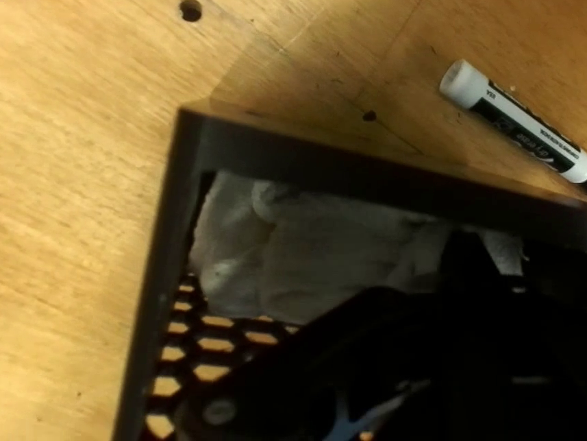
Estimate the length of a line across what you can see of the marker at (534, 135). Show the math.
True size ≈ 1.6 cm
Endpoints: (524, 149), (544, 122)
Apparent size = √((544 − 524)² + (149 − 122)²) = 34 px
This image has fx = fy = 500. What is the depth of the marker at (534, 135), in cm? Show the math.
Depth = focal length × true size / apparent size = 500 × 1.6 / 34 = 23.5 cm
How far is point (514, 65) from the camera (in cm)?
25.5
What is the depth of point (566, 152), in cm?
25.2
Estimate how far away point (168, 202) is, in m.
0.098
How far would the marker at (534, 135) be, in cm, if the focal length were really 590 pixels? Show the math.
Depth = focal length × true size / apparent size = 590 × 1.6 / 34 = 27.8 cm
